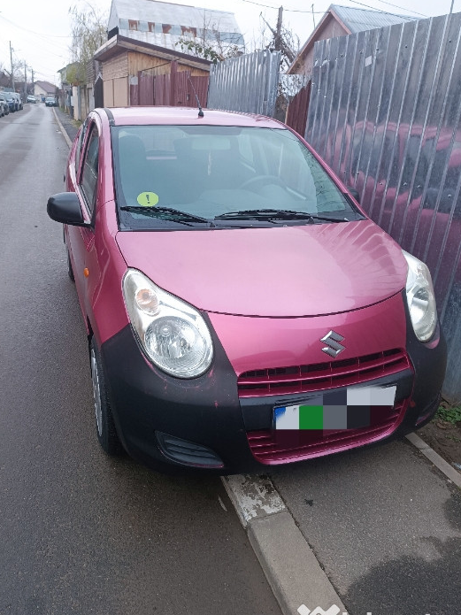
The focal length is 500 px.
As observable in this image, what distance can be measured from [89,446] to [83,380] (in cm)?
72

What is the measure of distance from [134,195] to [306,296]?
1.26 metres

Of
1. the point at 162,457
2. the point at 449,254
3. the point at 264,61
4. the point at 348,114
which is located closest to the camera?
the point at 162,457

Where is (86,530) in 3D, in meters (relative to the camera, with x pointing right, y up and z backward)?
(-0.65, -1.01, -2.25)

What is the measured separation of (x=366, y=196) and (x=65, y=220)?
2511mm

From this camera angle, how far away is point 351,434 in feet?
7.45

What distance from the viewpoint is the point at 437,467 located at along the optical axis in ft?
8.96

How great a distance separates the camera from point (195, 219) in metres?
2.76

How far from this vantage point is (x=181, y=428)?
79.3 inches

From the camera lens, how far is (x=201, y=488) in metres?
2.54

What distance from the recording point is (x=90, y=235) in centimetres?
293

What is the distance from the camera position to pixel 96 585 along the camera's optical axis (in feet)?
6.61

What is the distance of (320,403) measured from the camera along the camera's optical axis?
2.08 m

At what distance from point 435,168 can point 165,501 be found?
2.73 m

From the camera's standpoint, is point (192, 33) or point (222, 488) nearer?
point (222, 488)

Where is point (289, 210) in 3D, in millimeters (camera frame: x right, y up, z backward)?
(362, 596, -3047)

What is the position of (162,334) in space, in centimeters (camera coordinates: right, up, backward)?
(-28, -11, -206)

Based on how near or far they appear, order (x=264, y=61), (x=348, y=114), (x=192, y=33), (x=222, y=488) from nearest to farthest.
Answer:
1. (x=222, y=488)
2. (x=348, y=114)
3. (x=264, y=61)
4. (x=192, y=33)

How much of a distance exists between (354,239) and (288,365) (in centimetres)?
106

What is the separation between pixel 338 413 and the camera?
2.13m

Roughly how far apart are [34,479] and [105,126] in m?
2.26

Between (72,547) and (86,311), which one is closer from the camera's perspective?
(72,547)

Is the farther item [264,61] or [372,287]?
[264,61]
